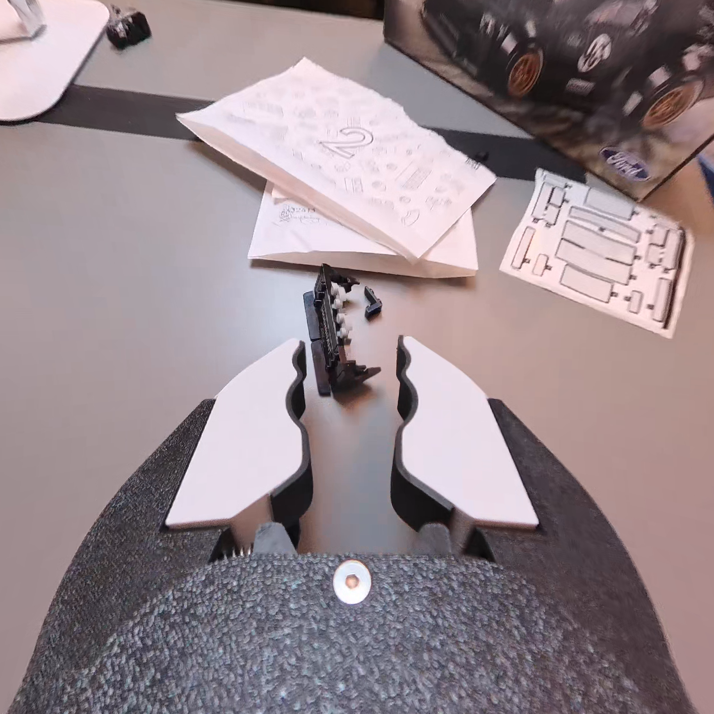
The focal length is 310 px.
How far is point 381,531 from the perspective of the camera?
14.5 cm

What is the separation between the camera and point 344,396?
0.551 feet

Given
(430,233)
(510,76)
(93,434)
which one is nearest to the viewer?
(93,434)

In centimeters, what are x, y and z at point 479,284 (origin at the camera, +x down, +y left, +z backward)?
(-4.5, -7.7, -19.9)

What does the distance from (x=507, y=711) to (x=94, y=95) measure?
39.3 centimetres

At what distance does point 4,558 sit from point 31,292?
139 millimetres

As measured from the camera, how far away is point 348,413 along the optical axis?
0.17 metres

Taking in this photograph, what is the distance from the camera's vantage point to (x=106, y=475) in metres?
0.15

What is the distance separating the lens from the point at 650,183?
21.9cm

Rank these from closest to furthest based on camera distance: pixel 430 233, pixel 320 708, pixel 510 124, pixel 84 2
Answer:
pixel 320 708 → pixel 430 233 → pixel 510 124 → pixel 84 2

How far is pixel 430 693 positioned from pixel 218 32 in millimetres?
438

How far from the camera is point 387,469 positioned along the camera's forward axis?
156 millimetres

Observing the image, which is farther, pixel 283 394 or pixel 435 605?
pixel 283 394

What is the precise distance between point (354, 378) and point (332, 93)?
0.24 meters

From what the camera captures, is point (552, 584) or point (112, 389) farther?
point (112, 389)

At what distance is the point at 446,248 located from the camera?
0.626 ft

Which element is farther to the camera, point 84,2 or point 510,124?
point 84,2

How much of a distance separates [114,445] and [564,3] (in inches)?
13.75

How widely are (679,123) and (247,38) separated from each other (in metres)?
0.34

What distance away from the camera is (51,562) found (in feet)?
0.44

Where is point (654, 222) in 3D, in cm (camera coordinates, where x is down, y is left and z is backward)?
(-9.0, -20.0, -21.6)

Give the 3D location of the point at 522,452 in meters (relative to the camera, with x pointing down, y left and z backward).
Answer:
(0.023, -0.040, -0.077)

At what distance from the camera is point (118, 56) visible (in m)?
0.27
